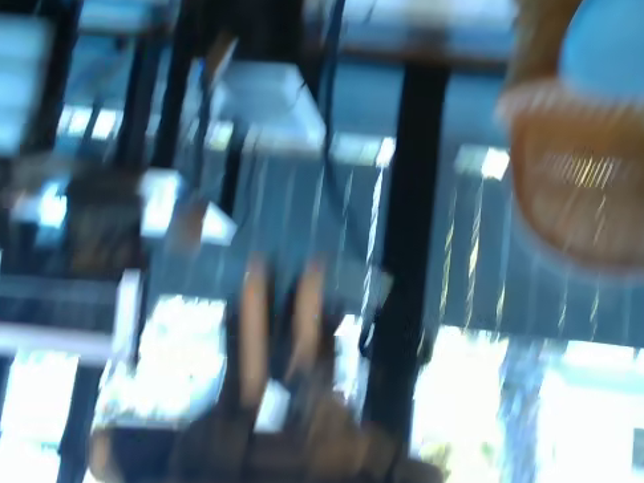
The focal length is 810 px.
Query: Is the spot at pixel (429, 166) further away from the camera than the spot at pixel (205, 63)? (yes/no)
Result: yes
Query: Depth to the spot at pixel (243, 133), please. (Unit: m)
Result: ~2.22m
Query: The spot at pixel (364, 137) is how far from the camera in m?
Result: ~2.66m
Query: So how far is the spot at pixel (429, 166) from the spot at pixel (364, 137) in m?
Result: ~0.24m
